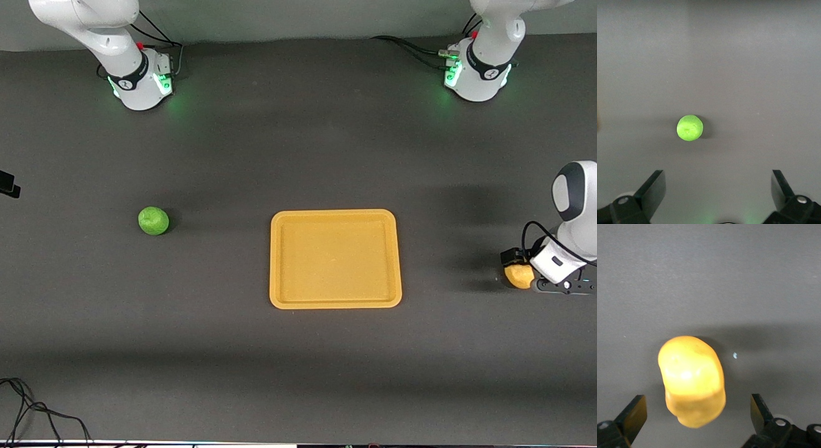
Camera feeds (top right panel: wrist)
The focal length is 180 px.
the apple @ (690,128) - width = 7.6 centimeters
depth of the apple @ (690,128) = 51.0 centimeters
